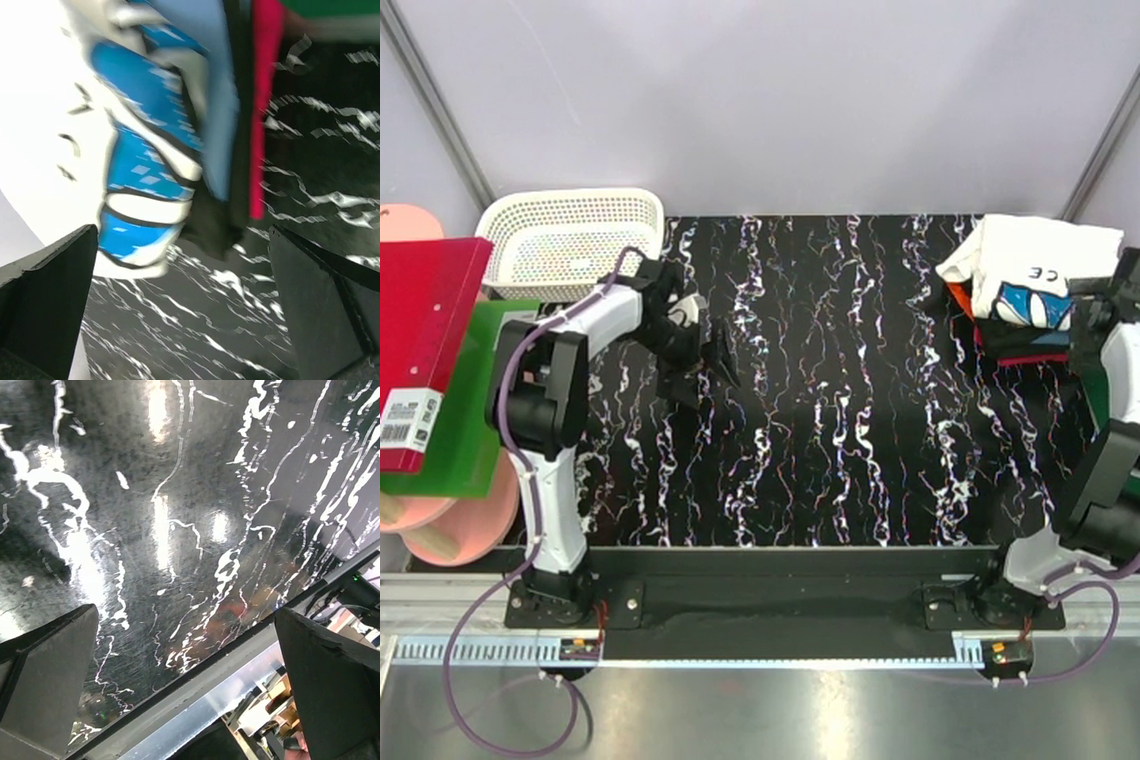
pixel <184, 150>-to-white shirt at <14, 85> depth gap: 2.0 in
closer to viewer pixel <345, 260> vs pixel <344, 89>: Pixel <345, 260>
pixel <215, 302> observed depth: 15.6 in
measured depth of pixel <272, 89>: 10.0 in
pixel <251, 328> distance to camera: 14.8 in
